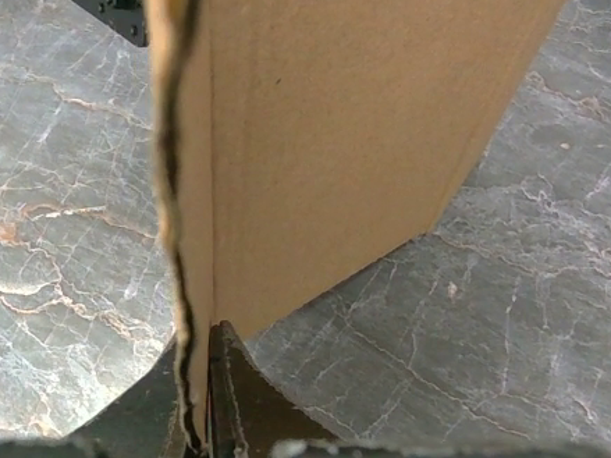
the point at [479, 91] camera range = 179 millimetres
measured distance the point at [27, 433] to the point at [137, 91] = 157 millimetres
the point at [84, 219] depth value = 244 millimetres
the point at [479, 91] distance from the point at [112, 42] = 186 millimetres
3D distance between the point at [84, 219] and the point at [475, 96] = 157 millimetres
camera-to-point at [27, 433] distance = 204 millimetres
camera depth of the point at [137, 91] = 273 millimetres
